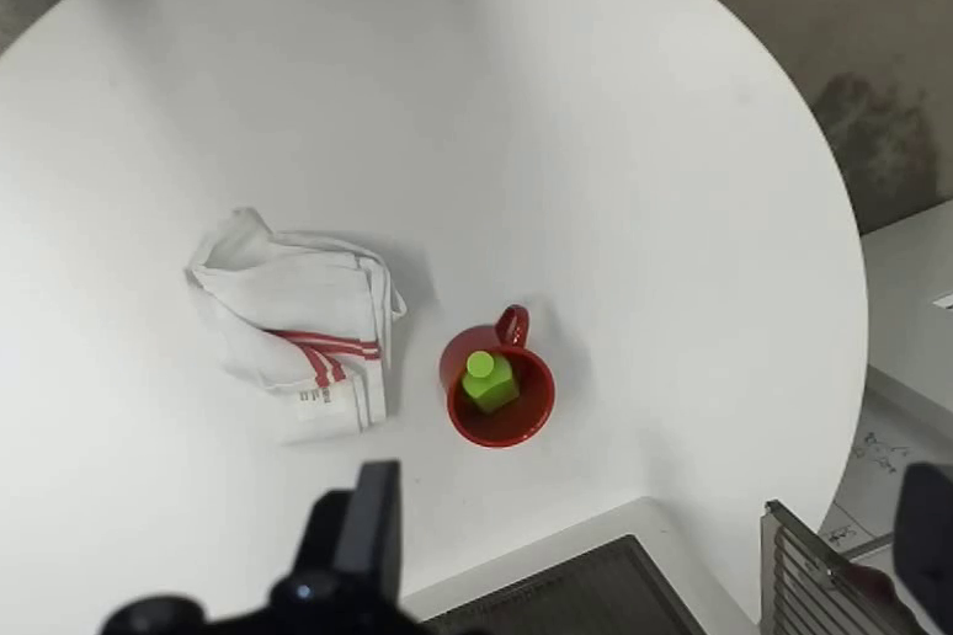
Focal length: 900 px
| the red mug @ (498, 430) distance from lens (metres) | 0.823 |
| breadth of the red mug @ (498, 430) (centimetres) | 9.2 |
